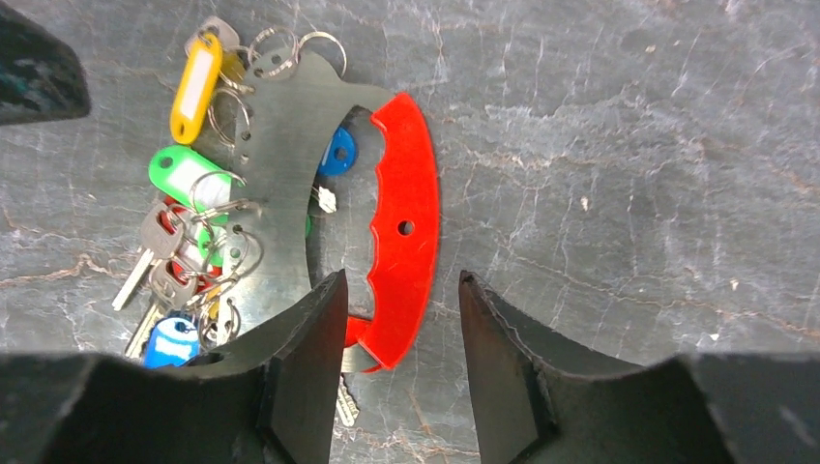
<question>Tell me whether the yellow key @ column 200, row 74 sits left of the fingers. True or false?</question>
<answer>True</answer>
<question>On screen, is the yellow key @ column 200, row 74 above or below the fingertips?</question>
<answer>Above</answer>
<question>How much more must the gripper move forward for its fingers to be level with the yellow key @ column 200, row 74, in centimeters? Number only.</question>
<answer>8.1</answer>
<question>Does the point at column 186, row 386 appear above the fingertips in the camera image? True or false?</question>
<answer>False</answer>
